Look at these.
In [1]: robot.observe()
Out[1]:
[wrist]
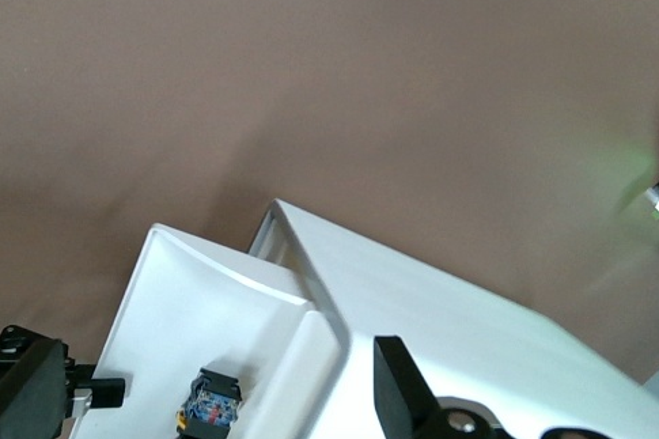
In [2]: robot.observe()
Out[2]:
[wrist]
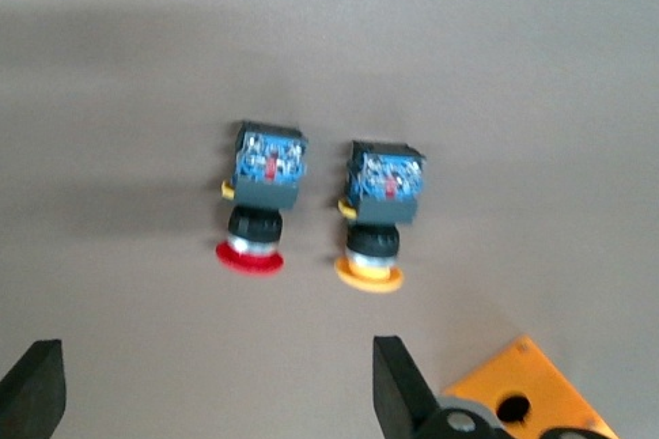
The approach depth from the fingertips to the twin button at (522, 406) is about 130mm.
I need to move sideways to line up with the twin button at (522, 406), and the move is 171mm right.
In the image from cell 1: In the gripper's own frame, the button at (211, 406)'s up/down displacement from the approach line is 151mm down.
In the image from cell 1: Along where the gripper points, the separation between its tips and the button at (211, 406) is 208mm.
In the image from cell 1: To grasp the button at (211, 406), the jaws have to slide left.
